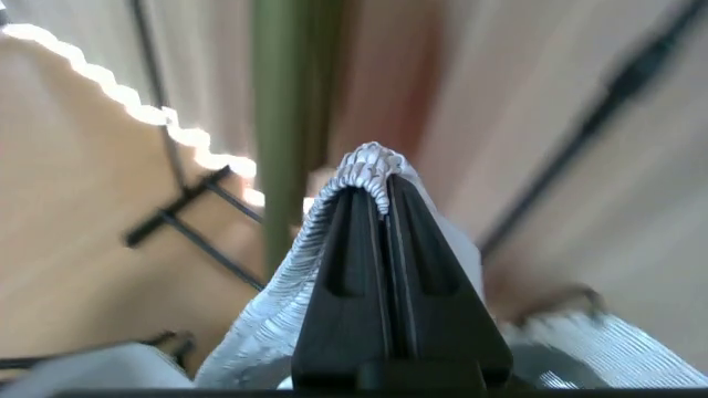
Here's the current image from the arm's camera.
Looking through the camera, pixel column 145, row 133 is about 1.192m away.
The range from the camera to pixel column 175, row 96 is 1.015m.
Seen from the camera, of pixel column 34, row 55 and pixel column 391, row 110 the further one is pixel column 34, row 55.
